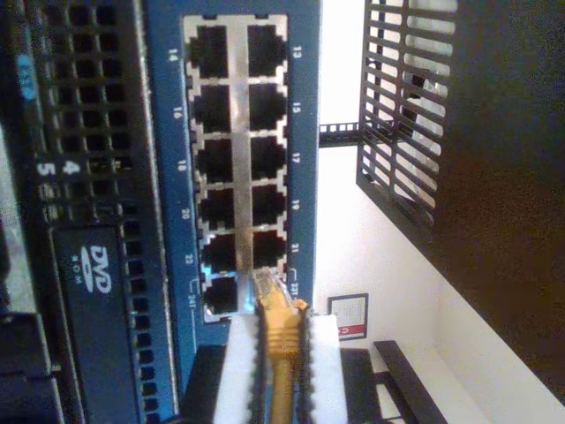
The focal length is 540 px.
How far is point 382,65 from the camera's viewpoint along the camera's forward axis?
511 millimetres

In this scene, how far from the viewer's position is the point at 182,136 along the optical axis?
0.458ft

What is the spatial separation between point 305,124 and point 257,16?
3.0 centimetres

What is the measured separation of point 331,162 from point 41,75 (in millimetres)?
3364

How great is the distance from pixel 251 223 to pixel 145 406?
0.201 feet

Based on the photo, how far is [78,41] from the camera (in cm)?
11.7

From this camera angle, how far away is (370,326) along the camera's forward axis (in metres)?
4.70

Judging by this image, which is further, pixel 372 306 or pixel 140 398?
pixel 372 306

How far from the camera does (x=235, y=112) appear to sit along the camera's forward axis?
0.461 feet

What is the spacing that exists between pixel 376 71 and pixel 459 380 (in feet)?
14.54

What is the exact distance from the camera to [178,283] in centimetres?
15.5

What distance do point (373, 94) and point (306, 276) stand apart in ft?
1.34

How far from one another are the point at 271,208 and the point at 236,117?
28 mm

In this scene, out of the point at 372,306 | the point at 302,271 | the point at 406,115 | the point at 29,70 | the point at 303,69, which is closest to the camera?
the point at 29,70

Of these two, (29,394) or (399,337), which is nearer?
(29,394)

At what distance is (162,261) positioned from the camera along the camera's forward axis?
145 mm

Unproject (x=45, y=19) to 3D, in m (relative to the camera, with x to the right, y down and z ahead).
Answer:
(-0.051, -0.040, 0.114)

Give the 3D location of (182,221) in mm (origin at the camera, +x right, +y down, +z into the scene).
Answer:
(-29, 3, 148)

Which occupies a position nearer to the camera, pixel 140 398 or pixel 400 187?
pixel 140 398

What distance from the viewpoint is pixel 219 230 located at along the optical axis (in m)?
0.15

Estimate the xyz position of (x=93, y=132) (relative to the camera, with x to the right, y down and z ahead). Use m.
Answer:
(-0.045, -0.018, 0.125)

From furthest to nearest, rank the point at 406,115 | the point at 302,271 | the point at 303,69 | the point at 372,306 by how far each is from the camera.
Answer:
1. the point at 372,306
2. the point at 406,115
3. the point at 302,271
4. the point at 303,69

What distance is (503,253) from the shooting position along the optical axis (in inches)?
13.02
